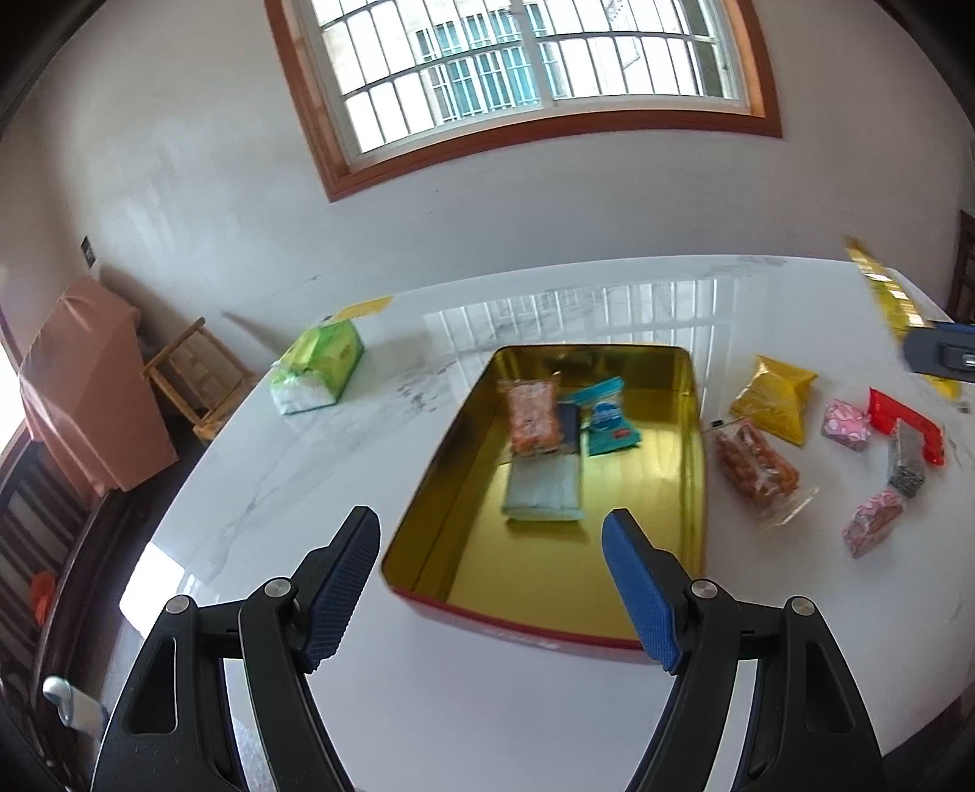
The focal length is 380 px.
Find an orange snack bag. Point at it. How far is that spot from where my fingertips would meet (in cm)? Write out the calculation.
Where the fingertips would meet: pixel (487, 510), depth ≈ 13.1 cm
Orange snack bag: pixel (532, 417), depth ≈ 28.2 cm
Forward = object depth − fingertip depth = 28.2 − 13.1 = 15.1 cm
Right of the fingertips ≈ 3.4 cm
Down from the fingertips ≈ -3.1 cm
Straight-line distance = √(forward² + right² + down²) = √(15.1² + 3.4² + (-3.1)²) = 15.8 cm
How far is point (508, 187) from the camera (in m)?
0.982
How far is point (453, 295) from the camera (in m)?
0.607
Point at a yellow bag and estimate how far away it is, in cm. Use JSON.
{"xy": [774, 398], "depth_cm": 25.5}
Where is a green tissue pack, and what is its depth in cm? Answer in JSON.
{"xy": [317, 367], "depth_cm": 42.9}
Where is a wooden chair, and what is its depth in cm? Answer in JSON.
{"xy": [195, 378], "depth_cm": 128.2}
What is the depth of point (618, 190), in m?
0.936
